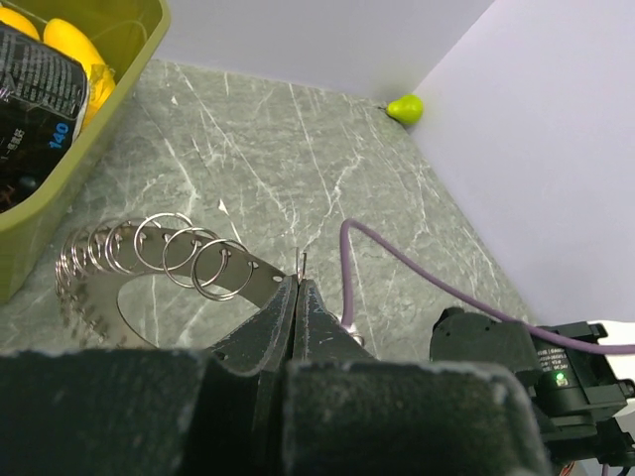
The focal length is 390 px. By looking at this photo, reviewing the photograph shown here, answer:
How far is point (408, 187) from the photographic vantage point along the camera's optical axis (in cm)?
82.1

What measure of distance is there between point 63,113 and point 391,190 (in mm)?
603

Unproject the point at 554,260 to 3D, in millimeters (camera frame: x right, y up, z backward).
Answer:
(507, -42, -820)

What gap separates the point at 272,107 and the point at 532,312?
2.243 ft

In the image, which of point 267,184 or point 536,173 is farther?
point 536,173

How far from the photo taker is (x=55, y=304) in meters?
0.34

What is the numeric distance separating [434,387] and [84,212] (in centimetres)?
45.6

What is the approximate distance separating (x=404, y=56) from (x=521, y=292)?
597 millimetres

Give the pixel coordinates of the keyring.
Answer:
(190,260)

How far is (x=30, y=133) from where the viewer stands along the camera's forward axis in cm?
26.7

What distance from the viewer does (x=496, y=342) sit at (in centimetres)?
25.8

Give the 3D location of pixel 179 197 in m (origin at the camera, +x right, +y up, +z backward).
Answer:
(-0.172, 0.053, -0.485)

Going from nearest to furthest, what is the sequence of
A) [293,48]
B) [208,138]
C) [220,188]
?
1. [220,188]
2. [208,138]
3. [293,48]

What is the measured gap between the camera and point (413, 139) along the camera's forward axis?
39.78 inches

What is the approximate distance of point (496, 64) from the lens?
0.85 metres

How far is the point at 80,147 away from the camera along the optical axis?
250 mm

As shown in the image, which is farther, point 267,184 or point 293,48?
point 293,48

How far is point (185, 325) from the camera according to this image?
1.312 feet
